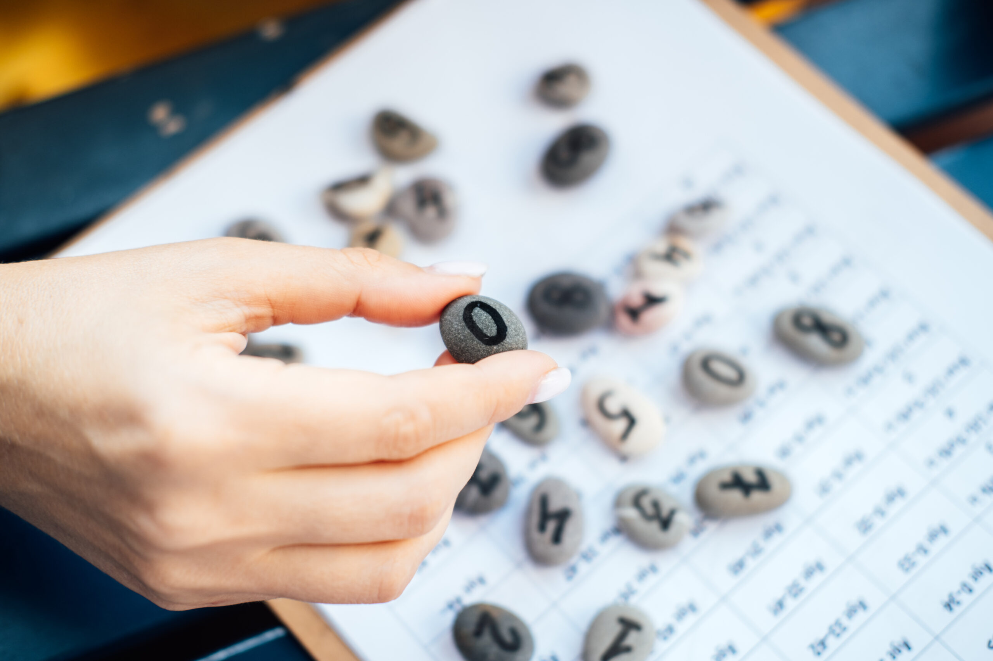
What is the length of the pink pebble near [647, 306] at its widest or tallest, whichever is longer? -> Roughly 2.1 cm.
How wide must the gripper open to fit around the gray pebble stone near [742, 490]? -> It's about 1.2 cm across.
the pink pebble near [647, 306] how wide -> Somewhere near 1.4 cm.
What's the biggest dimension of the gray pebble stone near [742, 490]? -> 2.3 cm, roughly.
